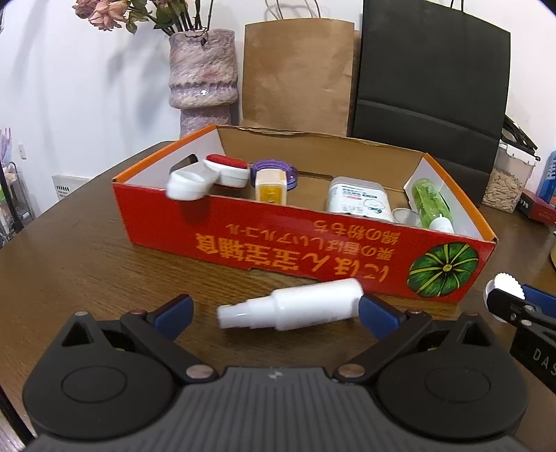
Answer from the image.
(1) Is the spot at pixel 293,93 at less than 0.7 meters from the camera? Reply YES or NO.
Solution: YES
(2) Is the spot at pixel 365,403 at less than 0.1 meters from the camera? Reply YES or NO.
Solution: YES
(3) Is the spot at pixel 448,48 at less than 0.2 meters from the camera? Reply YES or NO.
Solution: NO
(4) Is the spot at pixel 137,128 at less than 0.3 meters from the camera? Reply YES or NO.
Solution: NO
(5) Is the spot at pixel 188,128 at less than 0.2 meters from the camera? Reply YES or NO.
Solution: NO
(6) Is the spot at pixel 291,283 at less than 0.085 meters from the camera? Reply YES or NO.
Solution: NO
